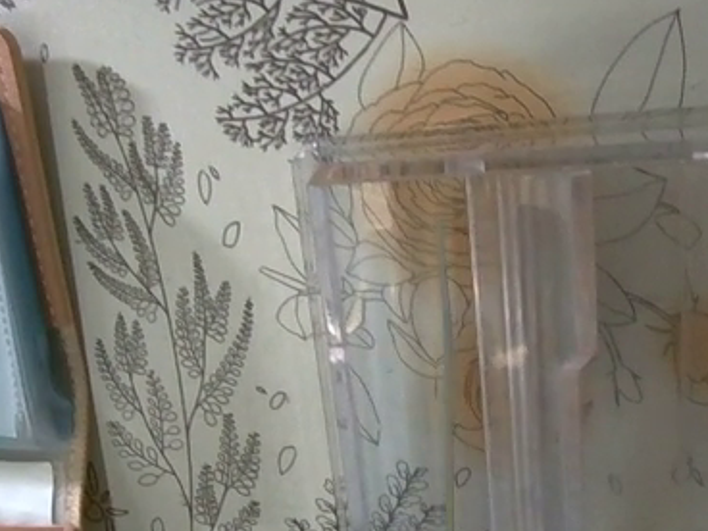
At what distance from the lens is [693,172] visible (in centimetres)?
12.4

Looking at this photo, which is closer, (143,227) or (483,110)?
(483,110)

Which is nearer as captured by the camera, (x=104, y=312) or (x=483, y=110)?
(x=483, y=110)

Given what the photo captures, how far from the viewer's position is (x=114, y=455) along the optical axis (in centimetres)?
16.8

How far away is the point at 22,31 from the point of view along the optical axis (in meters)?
0.15

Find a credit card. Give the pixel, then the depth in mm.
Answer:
(451, 447), 145 mm

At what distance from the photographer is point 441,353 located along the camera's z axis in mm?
143

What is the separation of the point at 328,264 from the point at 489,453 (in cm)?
4.9

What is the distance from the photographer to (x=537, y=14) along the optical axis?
12.7cm

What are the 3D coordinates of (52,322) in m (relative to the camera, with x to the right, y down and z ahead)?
(-0.061, 0.012, 0.160)

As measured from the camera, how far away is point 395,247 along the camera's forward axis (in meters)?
0.14

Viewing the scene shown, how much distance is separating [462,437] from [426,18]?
0.08 metres

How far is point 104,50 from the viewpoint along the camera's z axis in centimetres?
14.9

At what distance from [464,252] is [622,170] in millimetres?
32

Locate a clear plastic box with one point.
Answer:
(687, 428)

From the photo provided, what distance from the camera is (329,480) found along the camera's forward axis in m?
0.16

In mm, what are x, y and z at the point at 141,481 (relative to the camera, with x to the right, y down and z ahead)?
(-46, 48, 168)

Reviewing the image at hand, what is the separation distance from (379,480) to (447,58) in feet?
0.27
